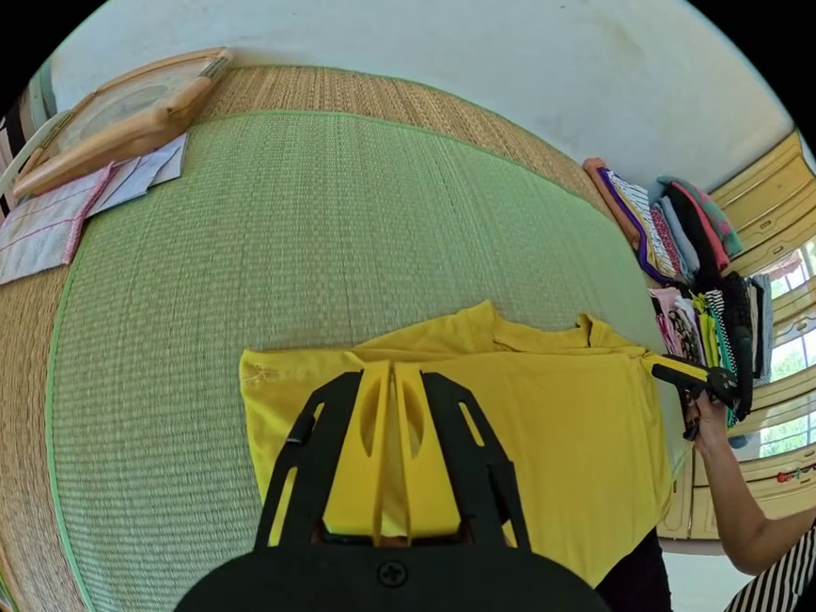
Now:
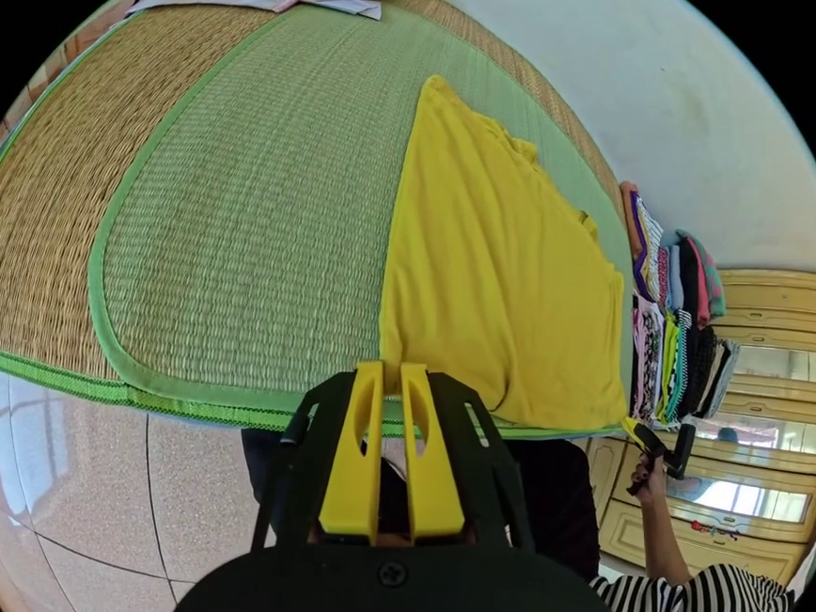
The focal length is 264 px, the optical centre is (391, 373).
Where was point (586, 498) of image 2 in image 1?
[650, 578]
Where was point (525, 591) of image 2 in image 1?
on the gripper
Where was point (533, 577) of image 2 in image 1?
on the gripper
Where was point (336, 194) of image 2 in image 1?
hidden
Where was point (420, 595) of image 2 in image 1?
on the gripper
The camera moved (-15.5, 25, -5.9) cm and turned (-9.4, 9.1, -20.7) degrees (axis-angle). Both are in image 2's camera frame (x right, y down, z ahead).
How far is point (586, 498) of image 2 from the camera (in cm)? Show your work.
Same point in image 1: (650, 578)
Lens distortion: too large to triangulate
Estimated depth ≈ 51.0 cm
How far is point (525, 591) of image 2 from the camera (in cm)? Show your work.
Same point in image 1: it moves with the camera, so can't triangulate
Estimated depth ≈ 4.2 cm
